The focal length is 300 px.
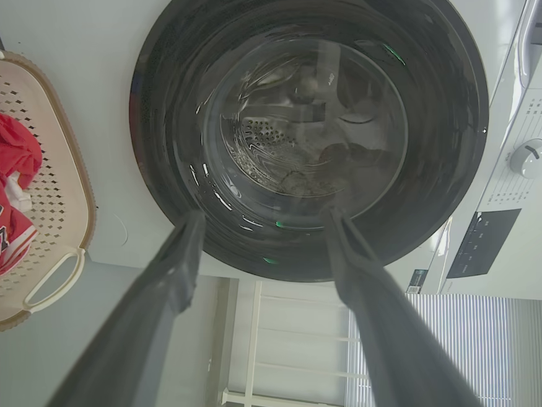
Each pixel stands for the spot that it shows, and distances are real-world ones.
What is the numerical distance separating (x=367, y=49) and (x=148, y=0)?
0.287 m

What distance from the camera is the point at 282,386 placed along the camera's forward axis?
2009mm

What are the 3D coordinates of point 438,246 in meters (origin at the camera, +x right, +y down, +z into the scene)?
(0.298, 0.077, 0.535)

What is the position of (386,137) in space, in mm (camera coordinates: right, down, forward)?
(171, -98, 447)

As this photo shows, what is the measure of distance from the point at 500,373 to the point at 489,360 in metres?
0.089

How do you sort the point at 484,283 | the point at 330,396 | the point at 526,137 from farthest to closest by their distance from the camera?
the point at 330,396
the point at 484,283
the point at 526,137

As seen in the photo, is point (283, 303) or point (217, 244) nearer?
point (217, 244)

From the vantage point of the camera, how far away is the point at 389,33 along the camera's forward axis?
34.7 cm

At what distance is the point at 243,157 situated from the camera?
0.533 metres

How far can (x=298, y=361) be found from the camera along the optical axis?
202.3 centimetres

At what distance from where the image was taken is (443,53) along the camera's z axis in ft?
1.129

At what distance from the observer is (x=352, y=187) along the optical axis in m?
0.505

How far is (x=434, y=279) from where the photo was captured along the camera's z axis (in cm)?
57.9

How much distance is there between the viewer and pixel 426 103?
0.388 m

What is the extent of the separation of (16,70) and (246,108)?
0.300 metres

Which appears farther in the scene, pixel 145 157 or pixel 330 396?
pixel 330 396

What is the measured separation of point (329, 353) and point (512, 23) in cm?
205.5

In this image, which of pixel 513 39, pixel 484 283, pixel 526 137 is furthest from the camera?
pixel 484 283

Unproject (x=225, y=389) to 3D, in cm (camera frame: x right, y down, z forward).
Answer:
(-30.0, 122.2, 201.6)

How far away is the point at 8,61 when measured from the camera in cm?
34.0

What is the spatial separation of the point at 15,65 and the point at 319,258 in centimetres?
50.2

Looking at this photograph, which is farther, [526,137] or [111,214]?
[111,214]

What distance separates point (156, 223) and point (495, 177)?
59.1cm
